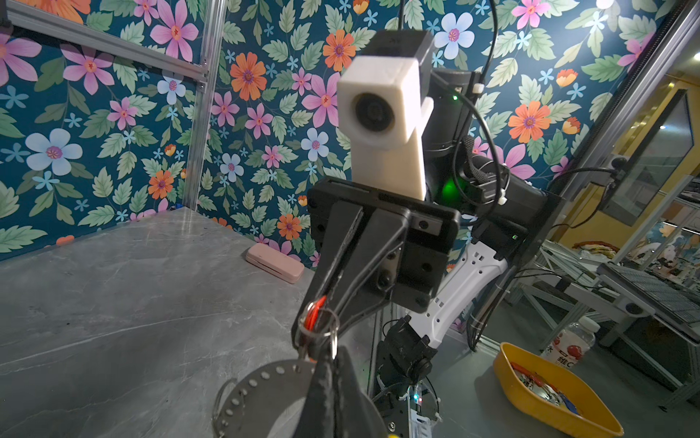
Tell me if pixel (213, 396) is nearer to the camera than 70 cm.
Options: No | Yes
Yes
Of pixel (398, 58) and pixel (549, 369), is the latter farther from the camera?
Options: Yes | No
Yes
Which of pixel (560, 155) and pixel (101, 285) is the camera farther from?
Options: pixel (101, 285) | pixel (560, 155)
pixel (560, 155)
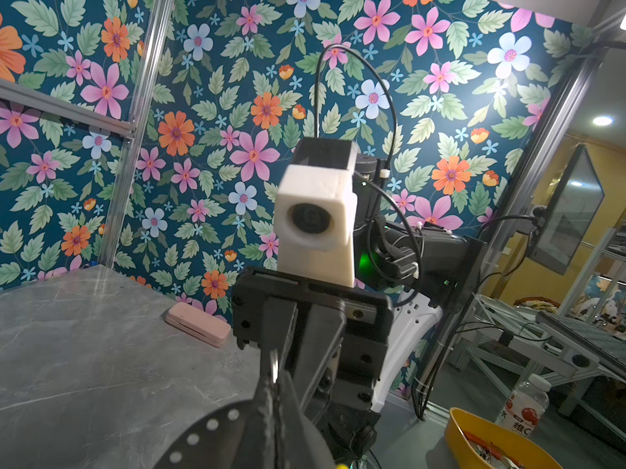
Tell me if pixel (247, 435) is nearer to the camera than 4 cm.
Options: Yes | No
No
Of pixel (331, 436) and pixel (381, 20), is the latter farther from the camera?
Options: No | Yes
Yes
Which of pixel (57, 288) and pixel (412, 267) is the camera farther from?
Options: pixel (412, 267) | pixel (57, 288)
pixel (57, 288)
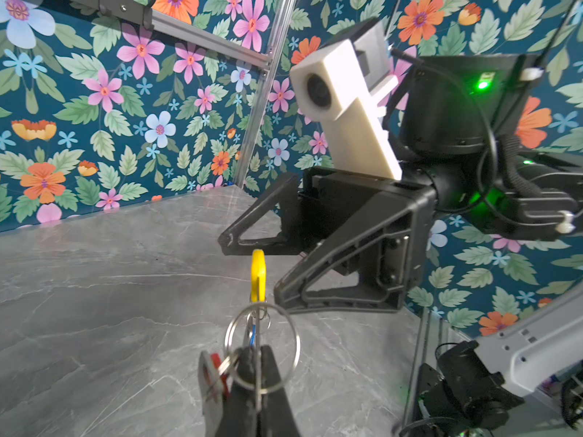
Tell me if pixel (417, 344) is nearer to the camera than 100 cm.
Options: No | Yes
Yes
Which of pixel (265, 406) and pixel (482, 410) is the camera farther from?
Options: pixel (482, 410) | pixel (265, 406)
pixel (482, 410)
